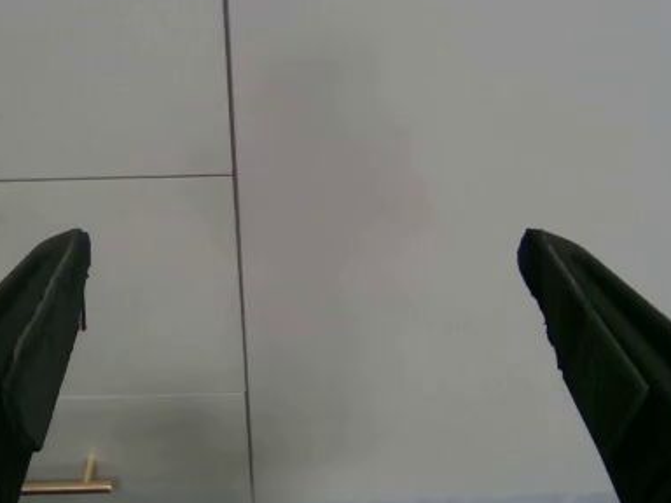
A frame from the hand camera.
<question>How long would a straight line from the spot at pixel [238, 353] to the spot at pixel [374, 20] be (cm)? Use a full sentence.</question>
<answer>Taking depth into account, the spot at pixel [238, 353] and the spot at pixel [374, 20] are 28.5 centimetres apart.</answer>
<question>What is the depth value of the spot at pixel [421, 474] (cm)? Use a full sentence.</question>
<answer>Along the camera's viewing axis, the spot at pixel [421, 474] is 68.3 centimetres out.</answer>
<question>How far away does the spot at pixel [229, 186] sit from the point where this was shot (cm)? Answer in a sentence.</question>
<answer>The distance between the camera and the spot at pixel [229, 186] comes out to 33.9 centimetres.</answer>
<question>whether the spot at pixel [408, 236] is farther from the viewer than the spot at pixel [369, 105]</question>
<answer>yes</answer>
